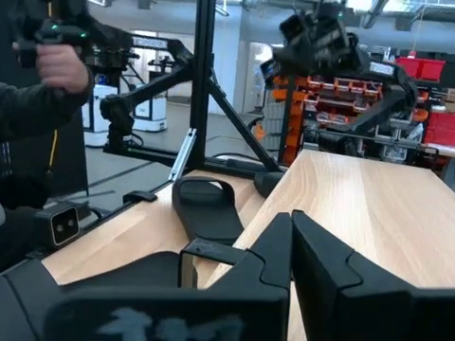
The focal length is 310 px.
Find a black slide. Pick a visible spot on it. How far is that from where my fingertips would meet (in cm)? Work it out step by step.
Where the fingertips would meet: at (289, 224), depth ≈ 10.9 cm
Black slide: at (202, 193), depth ≈ 58.7 cm
Ahead = object depth − fingertip depth = 58.7 − 10.9 = 47.8 cm
Right of the fingertips ≈ -12.0 cm
Down from the fingertips ≈ 2.4 cm
Straight-line distance = √(ahead² + right² + down²) = √(47.8² + (-12.0)² + 2.4²) = 49.3 cm
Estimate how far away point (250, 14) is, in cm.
387.4
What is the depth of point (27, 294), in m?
0.239
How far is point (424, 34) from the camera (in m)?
3.502
